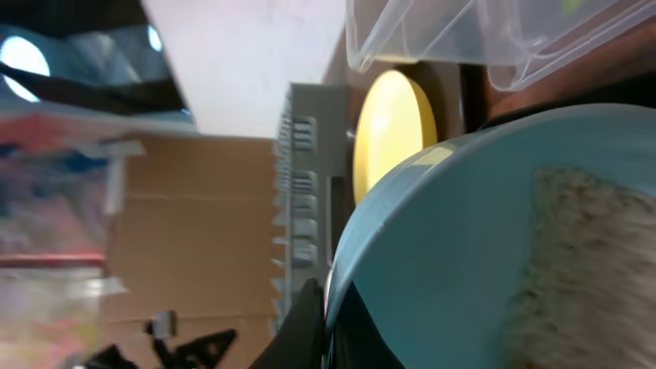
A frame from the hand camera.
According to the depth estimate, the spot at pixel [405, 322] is thirteen centimetres from the camera.
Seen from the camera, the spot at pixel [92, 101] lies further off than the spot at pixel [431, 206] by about ninety-seven centimetres.
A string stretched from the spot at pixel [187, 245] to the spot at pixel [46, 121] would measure sixty-one centimetres.
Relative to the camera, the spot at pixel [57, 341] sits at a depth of ninety-nine centimetres.
